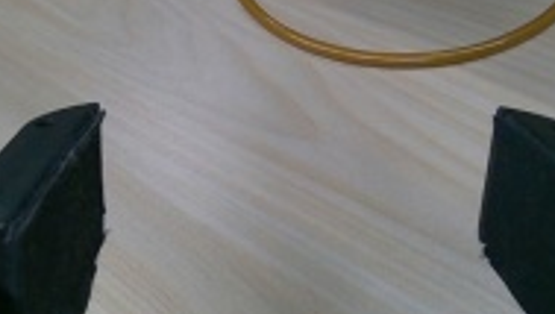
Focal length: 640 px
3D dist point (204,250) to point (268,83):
7.3 cm
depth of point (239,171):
22.4 cm
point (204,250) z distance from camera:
20.7 cm
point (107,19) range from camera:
27.9 cm
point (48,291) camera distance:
7.5 cm
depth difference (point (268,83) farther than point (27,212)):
17.7 cm
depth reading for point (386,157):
22.1 cm
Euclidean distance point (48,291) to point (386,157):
16.0 cm
